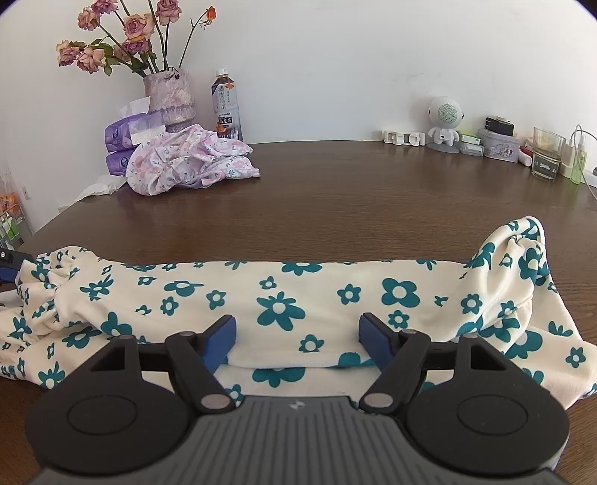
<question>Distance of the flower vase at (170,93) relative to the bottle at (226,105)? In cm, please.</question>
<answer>14.9 cm</answer>
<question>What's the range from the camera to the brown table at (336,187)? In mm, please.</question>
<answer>380 mm</answer>
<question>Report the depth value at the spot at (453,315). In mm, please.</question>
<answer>140 mm</answer>
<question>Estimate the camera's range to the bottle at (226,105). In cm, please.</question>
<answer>59.7 cm</answer>
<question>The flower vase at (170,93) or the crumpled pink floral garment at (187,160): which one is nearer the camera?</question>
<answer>The crumpled pink floral garment</answer>
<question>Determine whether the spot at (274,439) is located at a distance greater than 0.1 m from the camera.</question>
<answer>No</answer>
